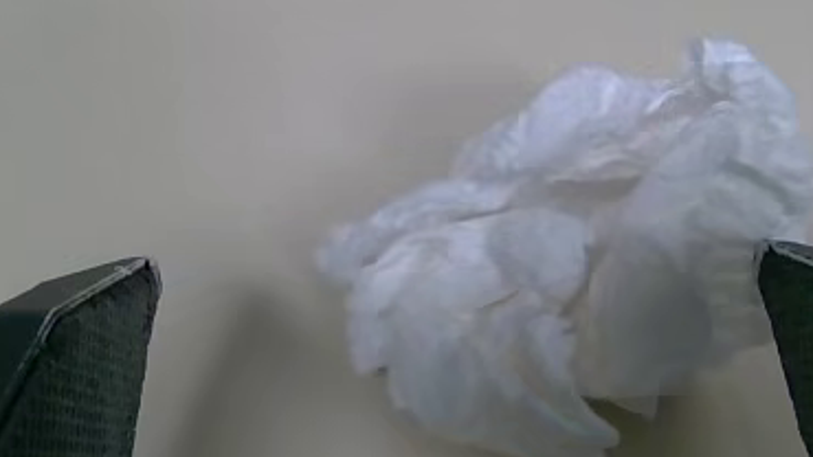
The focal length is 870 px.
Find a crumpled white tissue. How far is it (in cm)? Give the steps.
Position in the image: (576, 260)
Edge pixels: (395, 401), (795, 123)
Apparent size = sqrt((795 - 395)^2 + (401 - 123)^2) = 487 px
True size ≈ 5.7 cm
Distance from the camera = focal length * true size / apparent size = 870 * 5.7 / 487 = 10.2 cm
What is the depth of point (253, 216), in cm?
13.1
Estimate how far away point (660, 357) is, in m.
0.10
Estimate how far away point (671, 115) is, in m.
0.10
